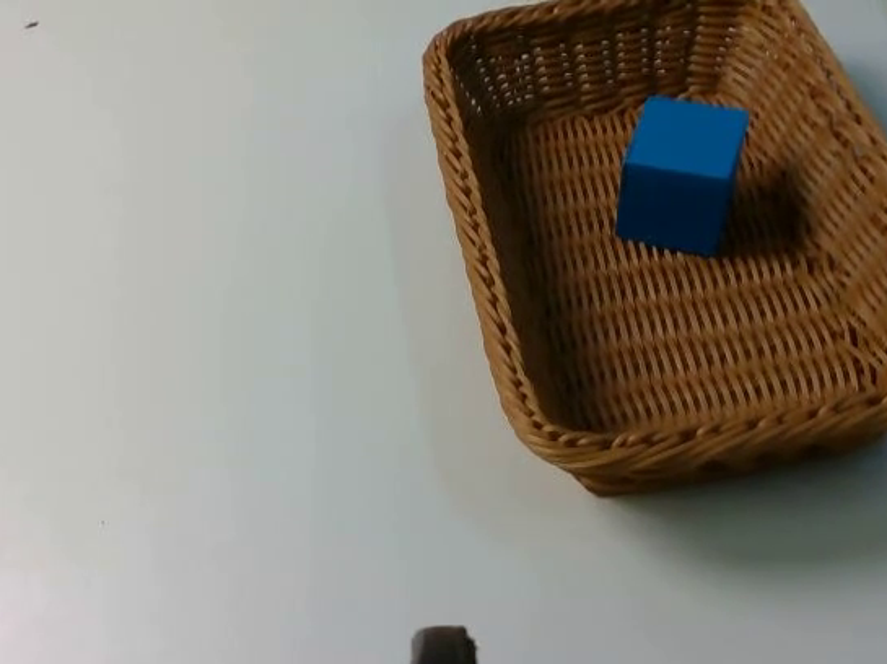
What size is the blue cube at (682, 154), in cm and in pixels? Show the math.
True size ≈ 6.8 cm
Edge pixels: (663, 246), (694, 103)
Size in pixels = √((694 − 663)² + (246 − 103)²) = 146 px
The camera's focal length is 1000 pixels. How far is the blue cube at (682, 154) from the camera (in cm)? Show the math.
Distance = focal length × true size ÷ size in pixels = 1000 × 6.8 ÷ 146 = 46.6 cm
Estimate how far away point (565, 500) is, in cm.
44.1
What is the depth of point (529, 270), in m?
0.505
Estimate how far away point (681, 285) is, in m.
0.491
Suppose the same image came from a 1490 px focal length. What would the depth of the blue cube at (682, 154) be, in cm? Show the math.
Distance = focal length × true size ÷ size in pixels = 1490 × 6.8 ÷ 146 = 69.4 cm
